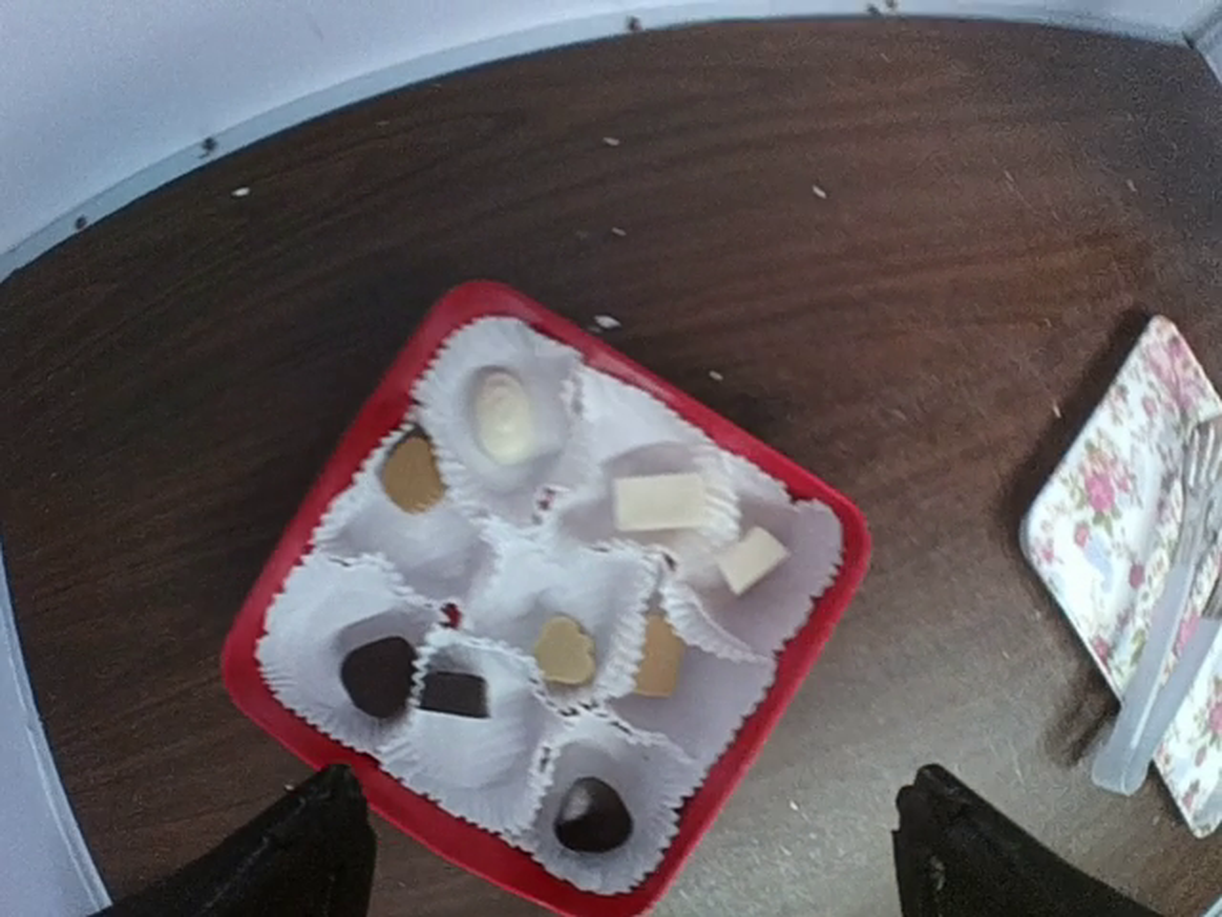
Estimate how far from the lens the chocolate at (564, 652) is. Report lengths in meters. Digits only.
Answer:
0.246
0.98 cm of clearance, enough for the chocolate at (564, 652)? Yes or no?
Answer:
No.
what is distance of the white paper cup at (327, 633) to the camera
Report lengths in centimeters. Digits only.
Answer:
23.5
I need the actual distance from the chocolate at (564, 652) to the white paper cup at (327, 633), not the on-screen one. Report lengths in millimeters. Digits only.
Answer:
97
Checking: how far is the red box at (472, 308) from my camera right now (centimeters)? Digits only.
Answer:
22.8
